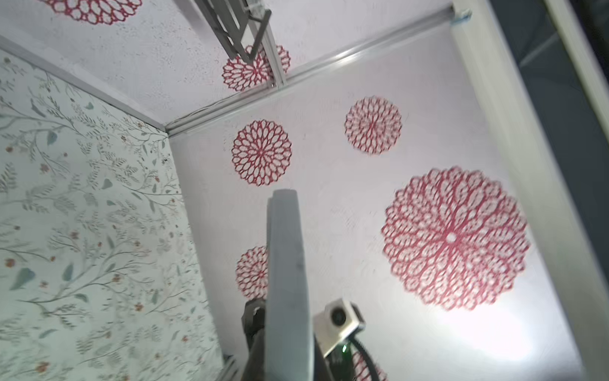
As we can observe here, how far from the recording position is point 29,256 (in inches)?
12.79

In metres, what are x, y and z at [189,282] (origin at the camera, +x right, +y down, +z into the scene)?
(-0.324, 0.242, 0.668)

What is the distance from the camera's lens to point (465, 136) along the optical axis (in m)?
0.770

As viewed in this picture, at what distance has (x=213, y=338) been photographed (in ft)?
2.307

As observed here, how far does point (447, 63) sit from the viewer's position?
0.793 m

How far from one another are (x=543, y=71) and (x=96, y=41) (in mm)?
2687

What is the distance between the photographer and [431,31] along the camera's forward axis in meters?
0.805

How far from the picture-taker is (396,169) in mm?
781

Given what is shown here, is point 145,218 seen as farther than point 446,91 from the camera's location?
No

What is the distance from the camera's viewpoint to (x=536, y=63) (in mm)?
2008

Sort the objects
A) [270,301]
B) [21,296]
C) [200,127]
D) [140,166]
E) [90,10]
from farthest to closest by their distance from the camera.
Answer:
1. [200,127]
2. [140,166]
3. [90,10]
4. [21,296]
5. [270,301]

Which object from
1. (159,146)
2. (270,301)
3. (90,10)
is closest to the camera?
(270,301)

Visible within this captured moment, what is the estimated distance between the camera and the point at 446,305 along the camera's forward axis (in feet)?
2.411

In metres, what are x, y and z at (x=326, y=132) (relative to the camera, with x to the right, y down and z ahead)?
(0.063, -0.172, 0.813)

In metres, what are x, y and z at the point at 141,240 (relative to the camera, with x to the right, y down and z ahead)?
(-0.375, 0.107, 0.543)

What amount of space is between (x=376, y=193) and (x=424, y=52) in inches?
16.63

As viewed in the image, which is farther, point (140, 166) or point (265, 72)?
point (265, 72)

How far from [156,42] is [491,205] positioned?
3.084 feet

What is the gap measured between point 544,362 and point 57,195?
117.1cm

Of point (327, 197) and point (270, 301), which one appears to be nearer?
point (270, 301)

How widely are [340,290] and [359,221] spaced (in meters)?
0.204

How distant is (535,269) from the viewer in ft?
2.375

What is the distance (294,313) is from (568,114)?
8.854 feet
